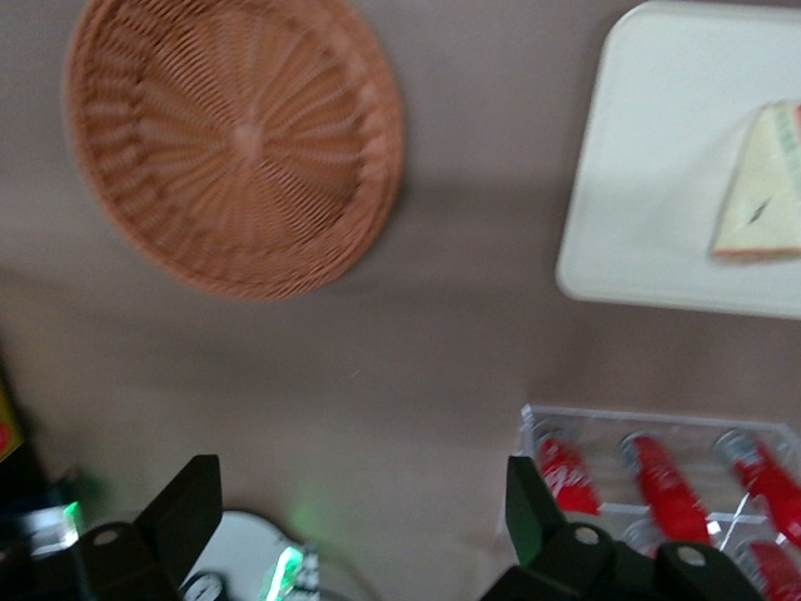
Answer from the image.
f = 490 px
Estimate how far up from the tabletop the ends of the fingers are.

36.0 cm

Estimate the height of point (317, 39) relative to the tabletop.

1.5 cm

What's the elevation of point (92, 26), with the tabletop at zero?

5.4 cm

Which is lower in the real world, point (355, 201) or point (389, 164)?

point (355, 201)

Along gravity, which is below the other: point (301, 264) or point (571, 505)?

point (301, 264)

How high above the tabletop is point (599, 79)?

0.0 cm

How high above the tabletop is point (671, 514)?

11.8 cm

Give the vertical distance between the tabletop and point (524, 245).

0.0 cm

